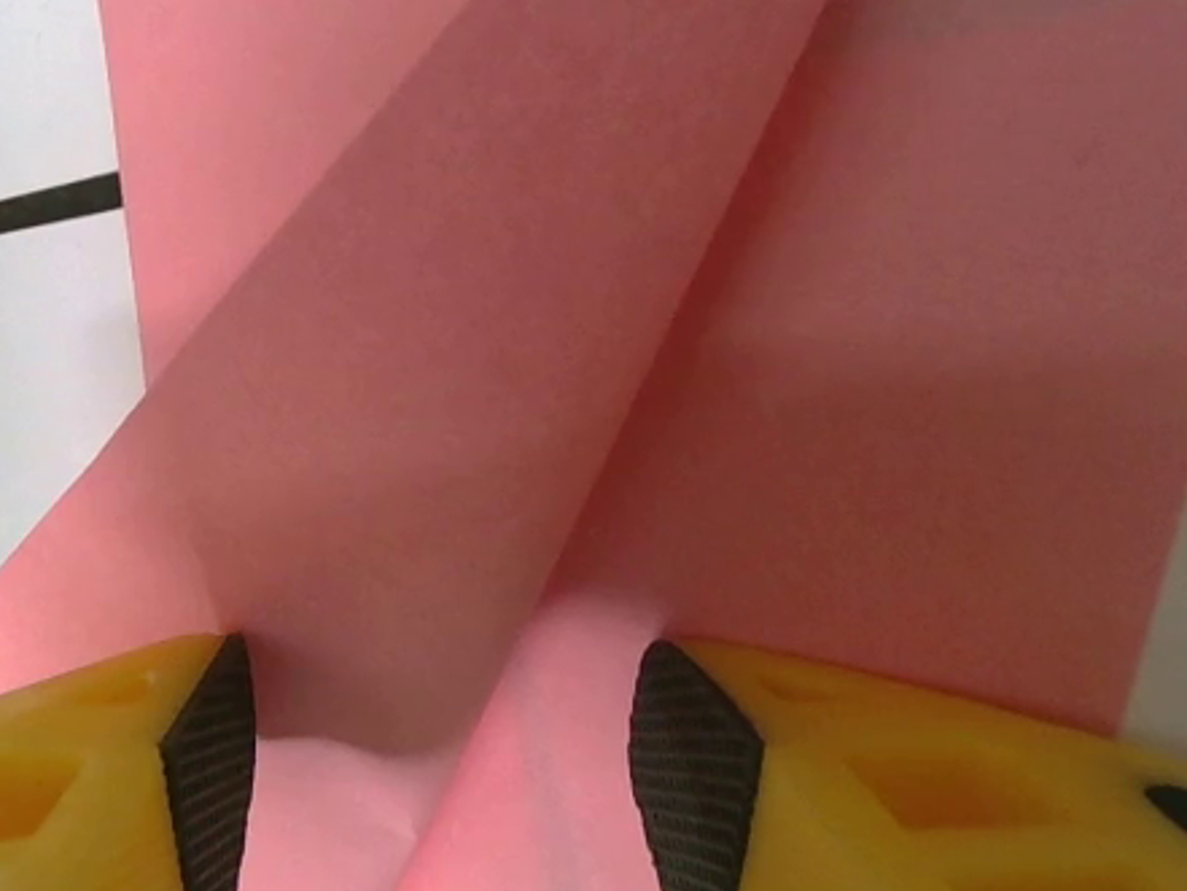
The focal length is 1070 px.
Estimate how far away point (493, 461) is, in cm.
8.4
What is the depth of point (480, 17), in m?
0.077
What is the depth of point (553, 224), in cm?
7.7
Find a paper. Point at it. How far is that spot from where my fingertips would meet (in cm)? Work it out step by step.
Where the fingertips would meet: at (461, 683), depth ≈ 9.3 cm
Paper: at (429, 184), depth ≈ 8.2 cm
Forward = object depth − fingertip depth = 8.2 − 9.3 = -1.1 cm
Right of the fingertips ≈ -0.3 cm
Down from the fingertips ≈ -4.3 cm
Distance = √(forward² + right² + down²) = √((-1.1)² + (-0.3)² + (-4.3)²) = 4.4 cm
